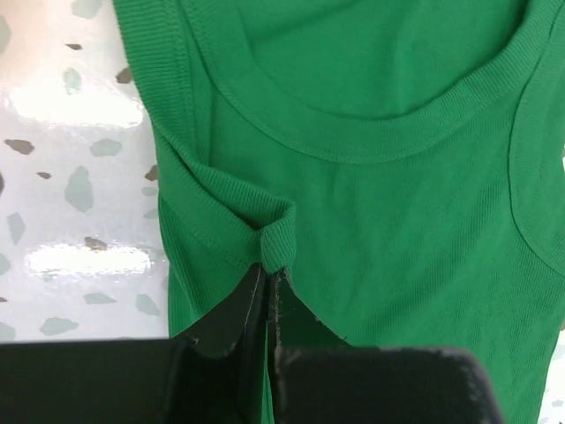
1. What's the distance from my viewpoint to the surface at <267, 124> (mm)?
175 millimetres
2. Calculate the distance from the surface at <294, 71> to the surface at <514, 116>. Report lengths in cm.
13.8 centimetres
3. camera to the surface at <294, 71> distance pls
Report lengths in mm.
174 millimetres
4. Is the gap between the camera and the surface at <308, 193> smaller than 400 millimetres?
yes
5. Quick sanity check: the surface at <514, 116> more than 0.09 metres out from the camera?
yes
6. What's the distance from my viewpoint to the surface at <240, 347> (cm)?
6.8 centimetres
